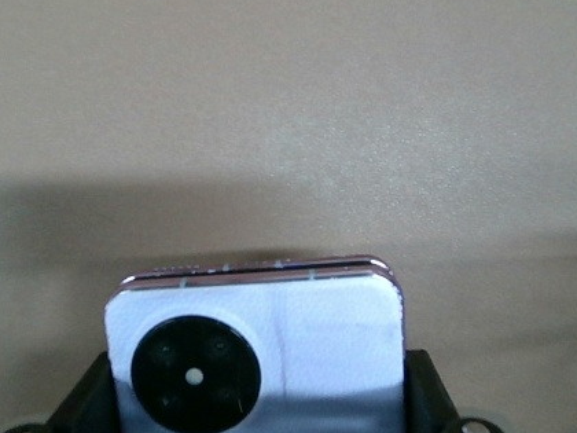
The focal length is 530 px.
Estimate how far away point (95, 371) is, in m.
0.138
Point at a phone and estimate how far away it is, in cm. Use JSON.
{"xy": [258, 373], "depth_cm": 12.8}
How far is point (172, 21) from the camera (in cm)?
18.9
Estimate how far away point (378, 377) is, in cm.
13.0
